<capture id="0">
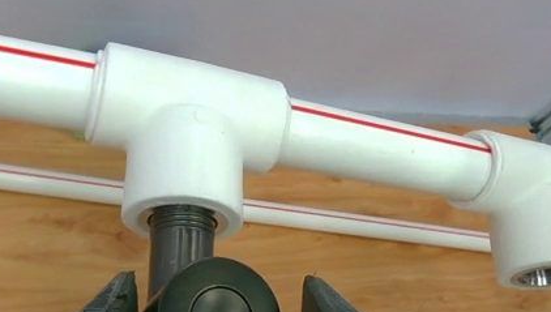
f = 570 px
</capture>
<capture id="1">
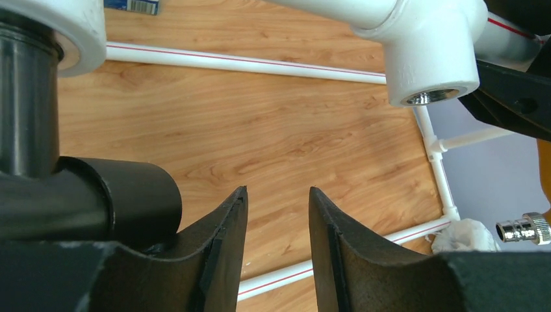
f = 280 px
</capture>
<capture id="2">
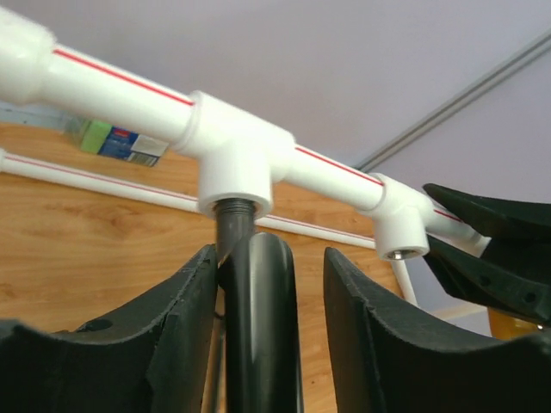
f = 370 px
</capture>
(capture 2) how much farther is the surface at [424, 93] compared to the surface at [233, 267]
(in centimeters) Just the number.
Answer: 70.3
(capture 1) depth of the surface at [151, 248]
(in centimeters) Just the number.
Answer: 7.3
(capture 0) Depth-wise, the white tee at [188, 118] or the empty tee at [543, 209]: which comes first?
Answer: white tee
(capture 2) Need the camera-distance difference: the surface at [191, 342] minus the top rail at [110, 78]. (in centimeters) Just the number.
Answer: -6.1
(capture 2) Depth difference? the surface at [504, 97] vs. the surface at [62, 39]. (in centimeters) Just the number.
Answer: 37.7
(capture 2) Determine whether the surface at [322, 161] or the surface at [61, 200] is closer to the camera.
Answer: surface at [322, 161]
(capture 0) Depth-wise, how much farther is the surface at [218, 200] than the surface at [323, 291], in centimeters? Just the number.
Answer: 3.4
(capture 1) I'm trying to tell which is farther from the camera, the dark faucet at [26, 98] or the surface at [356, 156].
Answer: surface at [356, 156]
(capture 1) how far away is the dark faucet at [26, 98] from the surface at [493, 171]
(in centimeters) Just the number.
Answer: 87.7
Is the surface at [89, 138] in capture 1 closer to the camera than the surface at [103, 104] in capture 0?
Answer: No
